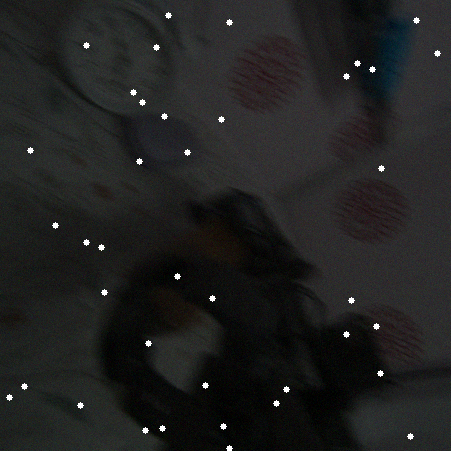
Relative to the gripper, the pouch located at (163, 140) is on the left.
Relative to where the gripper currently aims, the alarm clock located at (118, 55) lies 117 millimetres left and 113 millimetres up.
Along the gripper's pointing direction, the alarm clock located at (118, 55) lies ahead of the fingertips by 213 millimetres.
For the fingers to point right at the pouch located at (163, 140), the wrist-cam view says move up.
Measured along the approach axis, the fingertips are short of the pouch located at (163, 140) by 250 millimetres.
